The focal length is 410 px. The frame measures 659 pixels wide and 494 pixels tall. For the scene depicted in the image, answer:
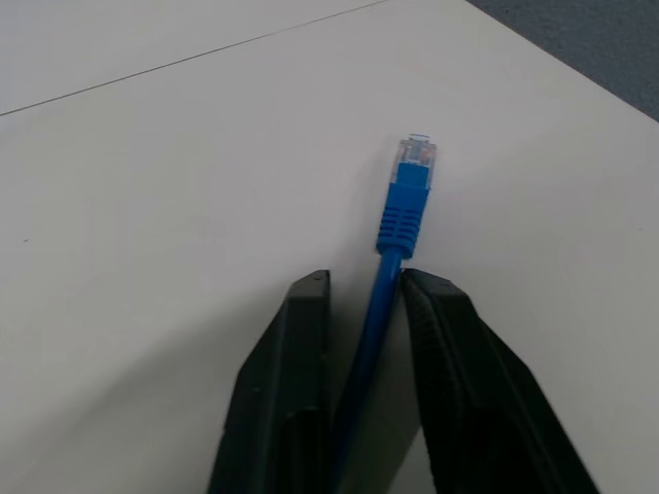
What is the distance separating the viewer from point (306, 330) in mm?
70

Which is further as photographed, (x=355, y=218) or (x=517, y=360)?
(x=355, y=218)

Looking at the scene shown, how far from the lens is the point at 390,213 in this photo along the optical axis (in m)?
0.105

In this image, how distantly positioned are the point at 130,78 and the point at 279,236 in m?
0.093

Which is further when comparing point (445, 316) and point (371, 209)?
point (371, 209)

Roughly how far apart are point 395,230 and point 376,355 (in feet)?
0.106

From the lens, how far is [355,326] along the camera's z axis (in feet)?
0.327

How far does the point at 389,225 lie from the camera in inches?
4.07

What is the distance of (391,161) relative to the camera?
0.415 feet

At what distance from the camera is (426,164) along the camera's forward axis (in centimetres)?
11.6

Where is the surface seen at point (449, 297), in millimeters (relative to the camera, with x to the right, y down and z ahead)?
(23, 10, 76)

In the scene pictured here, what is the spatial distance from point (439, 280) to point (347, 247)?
0.032 m

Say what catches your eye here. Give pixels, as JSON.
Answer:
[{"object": "blue cable", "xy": [407, 201]}]

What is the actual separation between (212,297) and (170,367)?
19 mm

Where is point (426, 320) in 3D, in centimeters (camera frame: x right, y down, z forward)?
(1.9, 1.4, 7.6)

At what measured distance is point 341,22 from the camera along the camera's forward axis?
169 millimetres

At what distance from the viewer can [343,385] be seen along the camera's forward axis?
9.1cm
